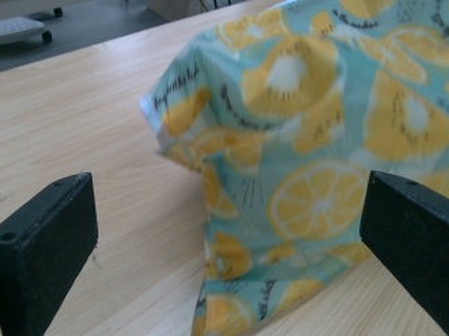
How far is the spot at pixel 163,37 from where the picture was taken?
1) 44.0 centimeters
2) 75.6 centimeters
1)
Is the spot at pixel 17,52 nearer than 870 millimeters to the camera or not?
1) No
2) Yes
1)
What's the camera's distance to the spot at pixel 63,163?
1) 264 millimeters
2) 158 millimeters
1)
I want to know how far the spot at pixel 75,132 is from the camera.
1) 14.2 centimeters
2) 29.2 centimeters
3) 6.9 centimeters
2)
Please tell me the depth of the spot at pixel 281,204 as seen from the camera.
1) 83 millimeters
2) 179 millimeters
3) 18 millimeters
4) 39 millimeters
2)
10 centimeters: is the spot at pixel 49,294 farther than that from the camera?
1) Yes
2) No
2)
